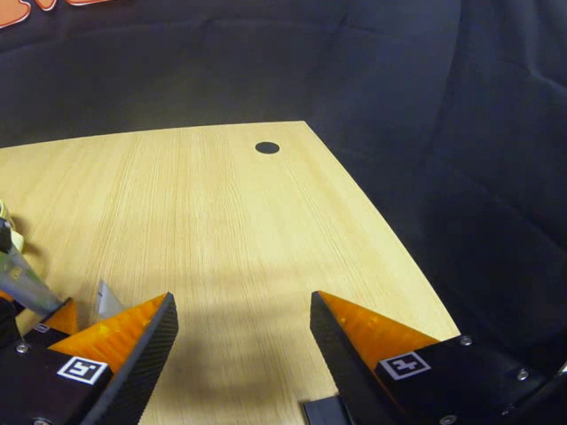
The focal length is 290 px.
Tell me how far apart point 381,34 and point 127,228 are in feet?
2.42

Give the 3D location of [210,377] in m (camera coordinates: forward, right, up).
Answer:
(0.246, -0.065, -0.200)

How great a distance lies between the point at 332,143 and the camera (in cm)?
79.8

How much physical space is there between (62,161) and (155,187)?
11.08 inches

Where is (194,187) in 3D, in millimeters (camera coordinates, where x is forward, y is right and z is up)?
(481, -155, 48)

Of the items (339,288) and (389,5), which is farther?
(389,5)

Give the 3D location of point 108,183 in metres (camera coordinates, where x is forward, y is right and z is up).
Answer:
(0.462, -0.327, 0.055)

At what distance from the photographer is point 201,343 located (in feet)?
0.91

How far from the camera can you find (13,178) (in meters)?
0.43

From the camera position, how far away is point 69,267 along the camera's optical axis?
314mm

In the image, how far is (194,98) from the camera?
58.6 cm

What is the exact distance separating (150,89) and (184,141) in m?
0.16

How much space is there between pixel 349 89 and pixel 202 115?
1.269 ft

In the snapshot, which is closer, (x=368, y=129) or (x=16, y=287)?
(x=16, y=287)

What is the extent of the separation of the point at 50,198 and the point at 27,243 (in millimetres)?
128

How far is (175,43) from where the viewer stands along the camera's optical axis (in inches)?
18.26

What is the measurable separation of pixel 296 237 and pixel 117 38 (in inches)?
22.38

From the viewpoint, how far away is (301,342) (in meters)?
0.29

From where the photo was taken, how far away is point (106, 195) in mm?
435

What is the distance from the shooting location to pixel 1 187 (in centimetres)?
39.8

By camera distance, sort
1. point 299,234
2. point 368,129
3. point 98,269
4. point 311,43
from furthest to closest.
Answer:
point 368,129
point 311,43
point 299,234
point 98,269

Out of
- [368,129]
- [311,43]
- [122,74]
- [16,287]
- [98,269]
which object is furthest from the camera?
[368,129]

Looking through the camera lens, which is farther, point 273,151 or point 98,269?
point 273,151
